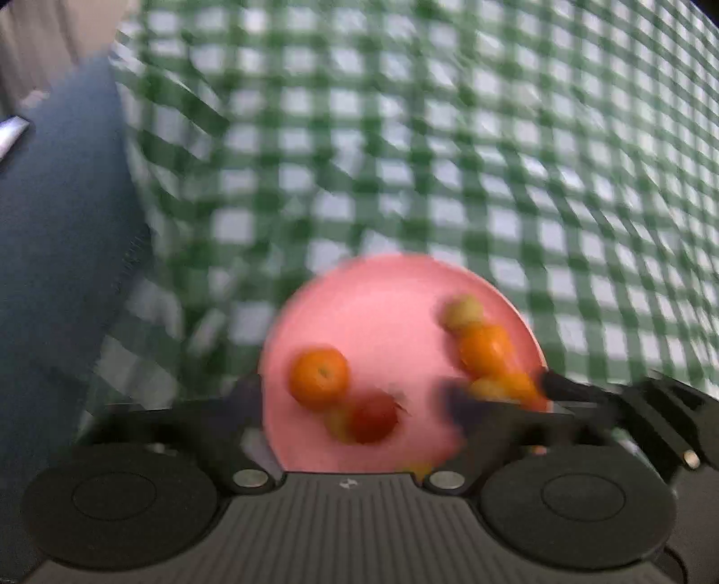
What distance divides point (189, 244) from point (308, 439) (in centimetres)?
17.5

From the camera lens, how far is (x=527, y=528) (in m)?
0.04

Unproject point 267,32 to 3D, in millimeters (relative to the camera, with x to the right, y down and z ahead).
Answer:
(-99, -318, 292)

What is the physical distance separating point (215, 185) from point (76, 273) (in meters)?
0.17

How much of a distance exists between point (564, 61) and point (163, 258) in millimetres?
543

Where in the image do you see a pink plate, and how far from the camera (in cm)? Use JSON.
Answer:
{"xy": [382, 309], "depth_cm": 24.2}

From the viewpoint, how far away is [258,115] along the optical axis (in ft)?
1.07

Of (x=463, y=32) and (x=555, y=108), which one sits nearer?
(x=463, y=32)

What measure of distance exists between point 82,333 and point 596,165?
58.4 centimetres

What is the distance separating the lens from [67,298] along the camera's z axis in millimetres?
150

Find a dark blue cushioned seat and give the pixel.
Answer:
(54, 234)

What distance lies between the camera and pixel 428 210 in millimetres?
303

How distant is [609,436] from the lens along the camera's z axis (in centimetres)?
6.7

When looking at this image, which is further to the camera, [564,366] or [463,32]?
[463,32]

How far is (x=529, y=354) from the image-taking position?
218 millimetres

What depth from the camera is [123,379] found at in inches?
7.34

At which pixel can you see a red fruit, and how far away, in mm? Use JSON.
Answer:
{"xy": [375, 418], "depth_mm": 187}

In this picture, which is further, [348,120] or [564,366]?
[348,120]

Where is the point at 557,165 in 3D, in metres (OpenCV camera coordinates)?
(0.274, -0.178, 0.353)

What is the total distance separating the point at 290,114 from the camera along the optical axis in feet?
1.10
